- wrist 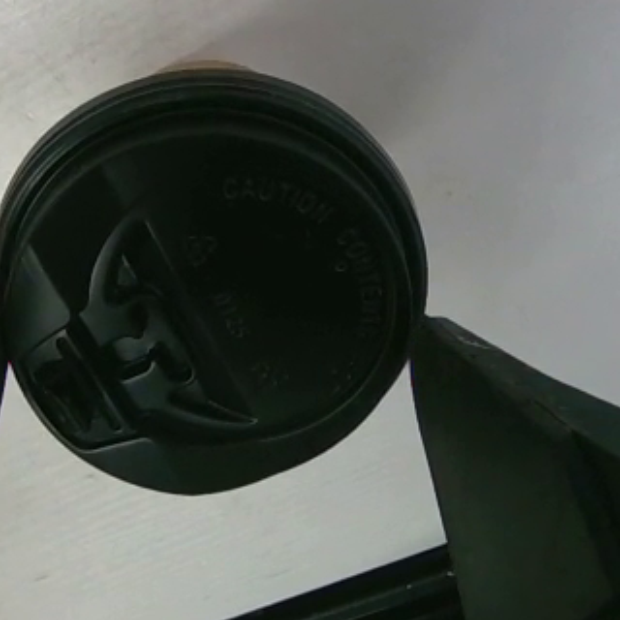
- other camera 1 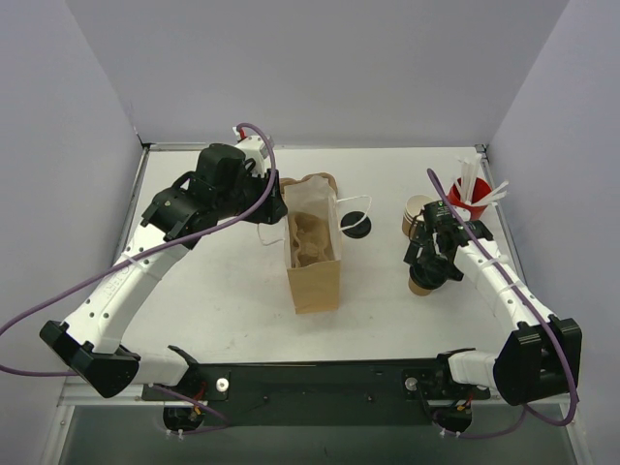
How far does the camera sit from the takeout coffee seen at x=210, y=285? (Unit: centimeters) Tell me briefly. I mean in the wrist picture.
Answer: The takeout coffee seen at x=210, y=285 is at a depth of 14.1 centimeters.
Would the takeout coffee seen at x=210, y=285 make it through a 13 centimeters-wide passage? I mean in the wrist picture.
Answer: Yes
